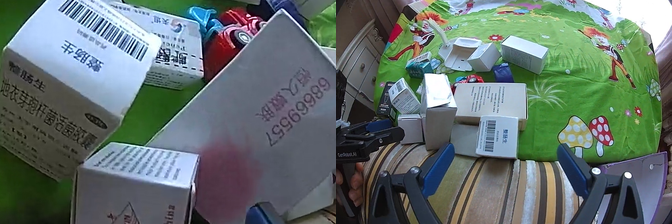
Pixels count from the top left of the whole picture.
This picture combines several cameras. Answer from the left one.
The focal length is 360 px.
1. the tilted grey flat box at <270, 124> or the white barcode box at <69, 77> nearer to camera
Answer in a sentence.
In the depth comparison of the tilted grey flat box at <270, 124> and the white barcode box at <69, 77>, the closer one is the white barcode box.
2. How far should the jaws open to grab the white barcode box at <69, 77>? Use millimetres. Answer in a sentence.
To grasp the white barcode box at <69, 77>, the gripper must open about 39 mm.
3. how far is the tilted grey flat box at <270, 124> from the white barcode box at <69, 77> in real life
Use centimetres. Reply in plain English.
Straight-line distance, the white barcode box at <69, 77> to the tilted grey flat box at <270, 124>: 8.4 cm.
